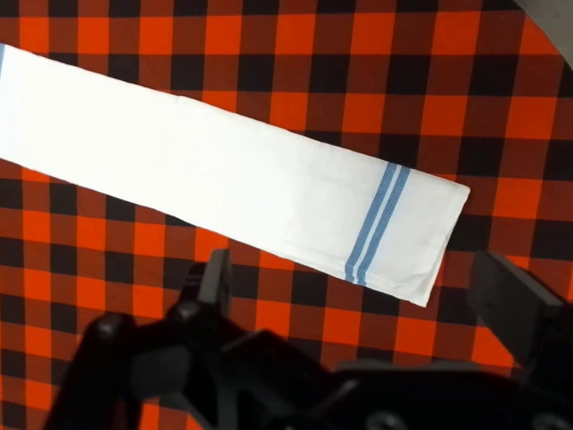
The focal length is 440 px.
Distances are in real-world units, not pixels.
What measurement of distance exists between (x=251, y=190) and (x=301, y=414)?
1.425 ft

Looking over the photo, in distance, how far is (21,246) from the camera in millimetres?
575

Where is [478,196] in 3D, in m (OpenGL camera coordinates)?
(0.200, 0.019, -0.469)

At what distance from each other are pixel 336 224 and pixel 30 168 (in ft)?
1.31

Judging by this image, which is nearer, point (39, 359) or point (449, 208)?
point (449, 208)

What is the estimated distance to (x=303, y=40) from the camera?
47.5 cm

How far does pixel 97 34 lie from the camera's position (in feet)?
1.69

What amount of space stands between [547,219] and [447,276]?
113mm

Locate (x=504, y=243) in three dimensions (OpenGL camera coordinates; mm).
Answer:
(228, -30, -471)

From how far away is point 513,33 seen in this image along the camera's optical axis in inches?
17.36

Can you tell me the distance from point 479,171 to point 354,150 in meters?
0.13

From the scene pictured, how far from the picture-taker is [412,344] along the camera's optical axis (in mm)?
503

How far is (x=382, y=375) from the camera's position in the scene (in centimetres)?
9.7

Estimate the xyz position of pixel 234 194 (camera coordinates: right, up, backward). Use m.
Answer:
(-0.061, 0.024, -0.509)

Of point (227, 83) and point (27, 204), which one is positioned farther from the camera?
point (27, 204)

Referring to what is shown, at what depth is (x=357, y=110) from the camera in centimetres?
47.6

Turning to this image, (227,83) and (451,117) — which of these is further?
(227,83)

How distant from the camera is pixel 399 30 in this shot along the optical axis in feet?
1.50

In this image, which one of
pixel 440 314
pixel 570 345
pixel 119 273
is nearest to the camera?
pixel 570 345

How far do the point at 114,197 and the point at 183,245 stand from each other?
0.351 feet

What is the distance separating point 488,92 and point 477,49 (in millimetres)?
44

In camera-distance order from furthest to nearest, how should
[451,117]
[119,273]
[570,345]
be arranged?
[119,273] → [451,117] → [570,345]

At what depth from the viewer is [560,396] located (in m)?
0.08
